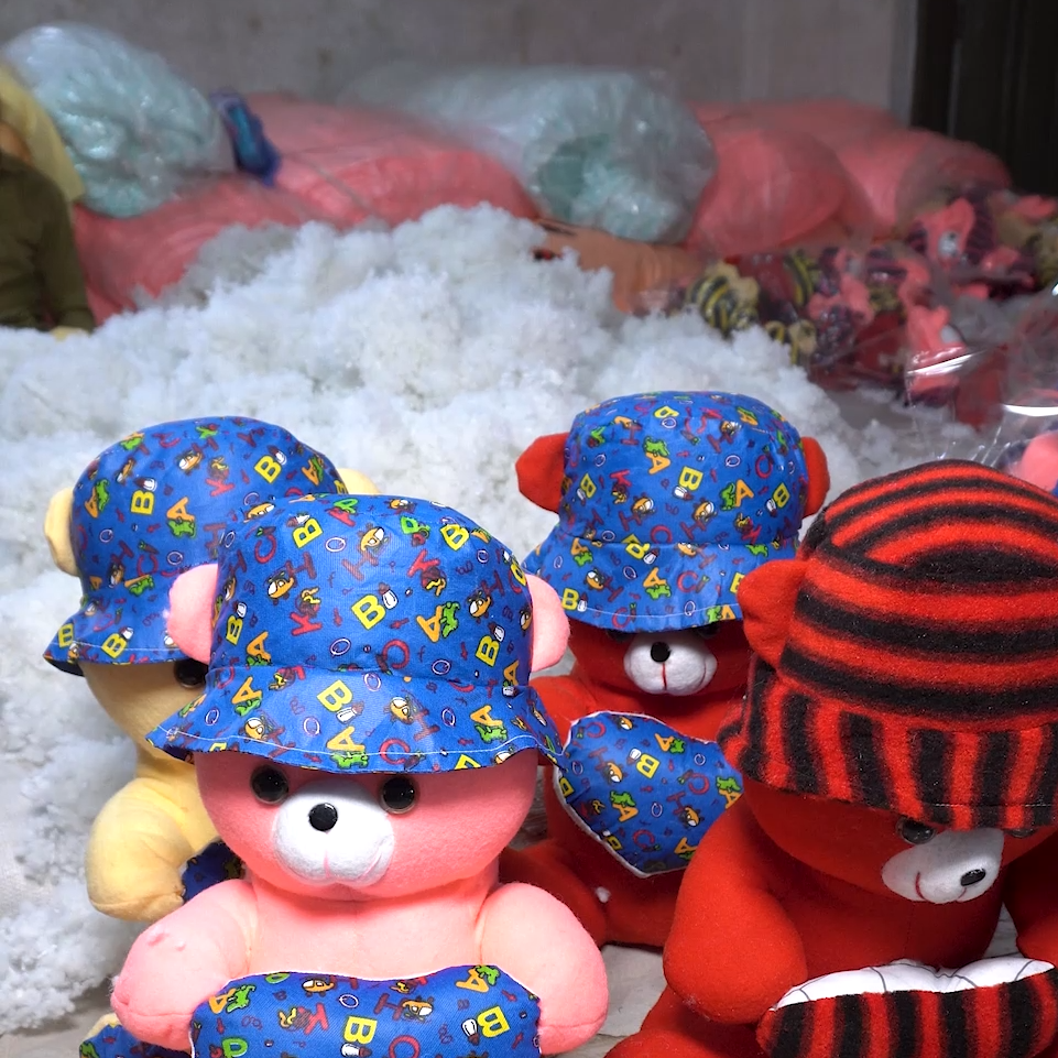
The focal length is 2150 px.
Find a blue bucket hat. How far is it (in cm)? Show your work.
Location: (368, 645)
Opposite edges: (213, 651), (530, 635)
Size in the image = √((530 - 213)² + (651 - 635)²) = 317 px
Physical size ≈ 13.0 cm
Distance = focal length · physical size / size in the image = 2150 · 13.0 / 317 = 88.2 cm
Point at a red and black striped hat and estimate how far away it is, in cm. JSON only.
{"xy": [948, 656], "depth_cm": 85.4}
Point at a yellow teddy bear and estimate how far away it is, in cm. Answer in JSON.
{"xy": [152, 683], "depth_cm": 107.0}
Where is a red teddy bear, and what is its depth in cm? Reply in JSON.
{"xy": [908, 838], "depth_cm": 89.7}
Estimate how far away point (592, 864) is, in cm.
121.6
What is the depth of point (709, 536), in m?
1.14
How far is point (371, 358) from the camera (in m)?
1.52
